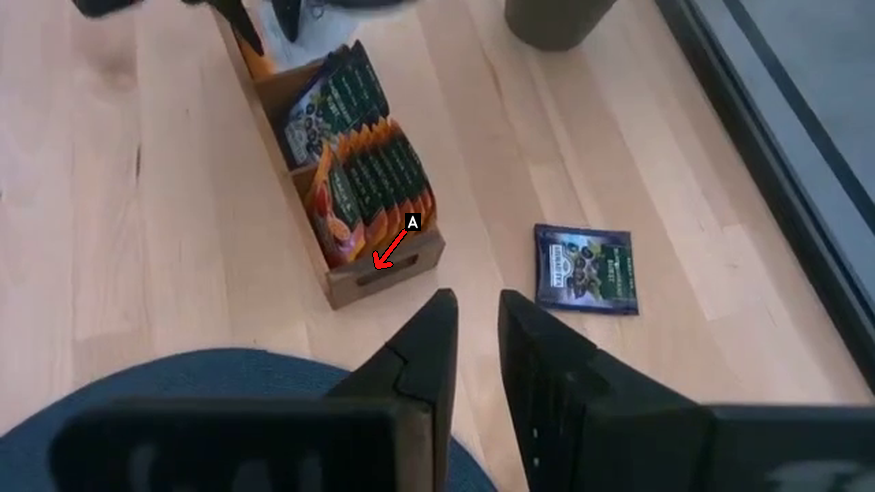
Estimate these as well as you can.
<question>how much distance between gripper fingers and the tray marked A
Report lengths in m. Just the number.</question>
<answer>0.161</answer>
